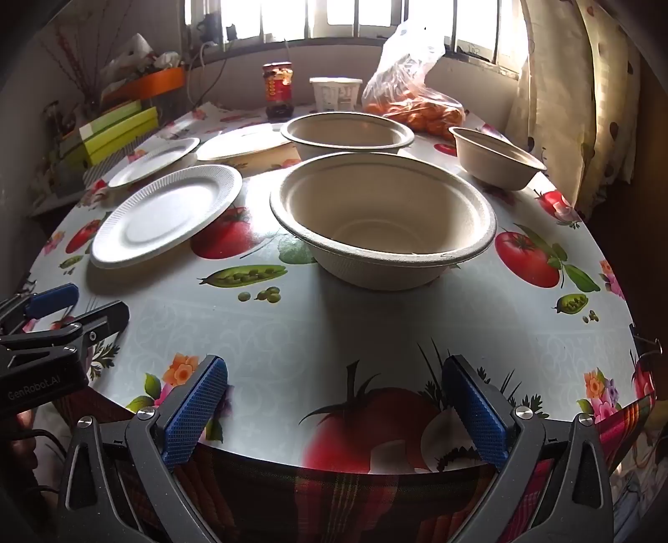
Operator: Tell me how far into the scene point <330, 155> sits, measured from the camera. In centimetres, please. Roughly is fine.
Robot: That's 17 cm.
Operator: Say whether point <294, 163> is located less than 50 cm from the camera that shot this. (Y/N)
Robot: Y
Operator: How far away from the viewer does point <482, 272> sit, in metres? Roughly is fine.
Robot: It's roughly 0.16 m from the lens.
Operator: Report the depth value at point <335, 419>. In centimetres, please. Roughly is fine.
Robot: Roughly 10 cm from the viewpoint.
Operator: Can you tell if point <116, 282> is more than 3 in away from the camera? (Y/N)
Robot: Y
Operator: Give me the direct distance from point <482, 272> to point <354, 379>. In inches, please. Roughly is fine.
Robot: Roughly 5 in.
